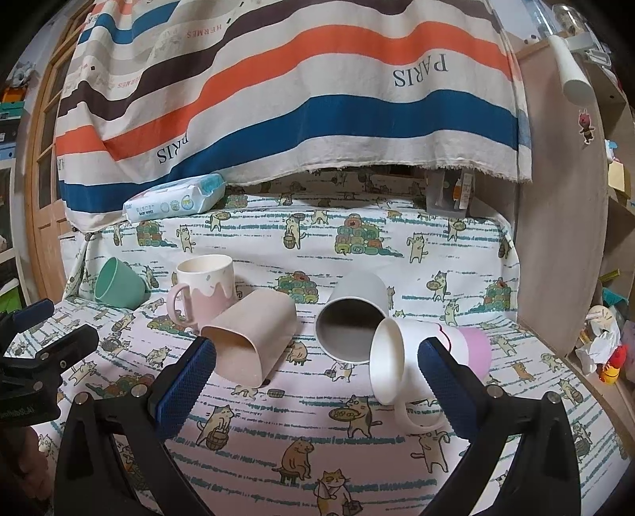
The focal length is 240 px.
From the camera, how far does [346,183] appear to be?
49.4 centimetres

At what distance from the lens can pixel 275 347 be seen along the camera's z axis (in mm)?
234

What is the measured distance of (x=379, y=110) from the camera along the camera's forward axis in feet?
1.007

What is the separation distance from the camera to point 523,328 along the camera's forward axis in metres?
0.294

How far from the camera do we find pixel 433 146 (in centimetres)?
29.2

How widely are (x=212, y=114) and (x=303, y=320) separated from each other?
1.339ft

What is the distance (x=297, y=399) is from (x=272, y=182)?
0.434 meters

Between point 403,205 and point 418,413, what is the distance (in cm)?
35.6

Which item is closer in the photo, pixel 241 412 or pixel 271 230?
pixel 241 412

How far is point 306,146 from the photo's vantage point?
1.042 ft

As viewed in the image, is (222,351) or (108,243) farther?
(108,243)

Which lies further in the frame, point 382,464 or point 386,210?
point 386,210

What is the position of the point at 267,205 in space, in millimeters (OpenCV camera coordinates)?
(-94, -117, 439)

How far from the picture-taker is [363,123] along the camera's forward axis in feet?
0.996

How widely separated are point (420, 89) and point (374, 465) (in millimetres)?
473

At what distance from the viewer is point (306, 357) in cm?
27.1

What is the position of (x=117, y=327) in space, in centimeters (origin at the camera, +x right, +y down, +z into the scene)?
(-31.5, 9.3, 28.0)

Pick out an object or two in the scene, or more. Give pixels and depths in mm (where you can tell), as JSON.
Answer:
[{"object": "beige squarish cup", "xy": [249, 335], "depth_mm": 200}, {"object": "pink-and-white mug", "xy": [204, 293], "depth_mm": 283}, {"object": "white-and-lilac mug", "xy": [412, 357]}, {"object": "grey cup", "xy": [351, 317], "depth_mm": 319}, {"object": "green cup", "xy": [118, 283], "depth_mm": 337}, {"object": "shelf panel", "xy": [563, 222]}]
